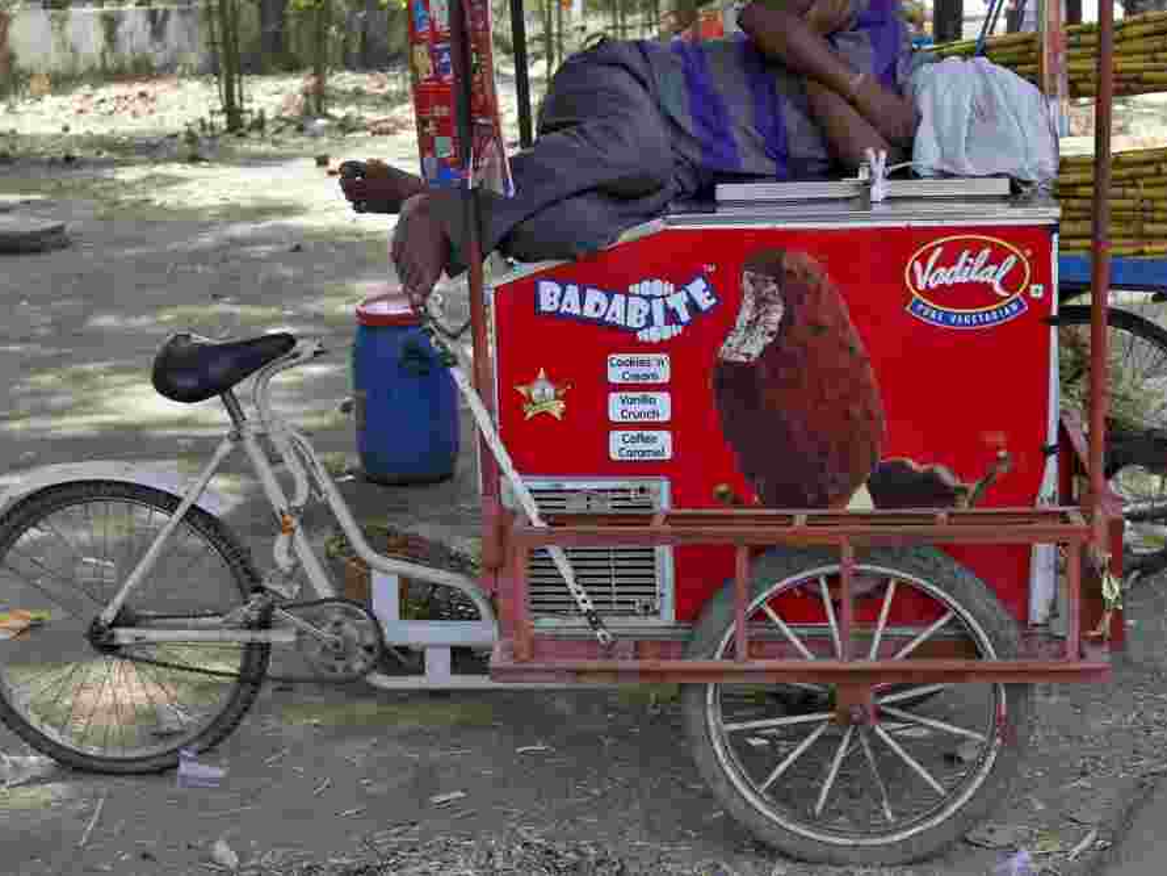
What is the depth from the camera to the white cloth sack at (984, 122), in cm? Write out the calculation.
Edge pixels: (914, 135), (1058, 135)
Real size parallel to the image plane ≈ 33.0 cm
Size in the image = 1058 − 914 = 144 px
Focal length ≈ 1720 px
Distance = focal length × real size ÷ size in the image = 1720 × 33.0 ÷ 144 = 394.2 cm
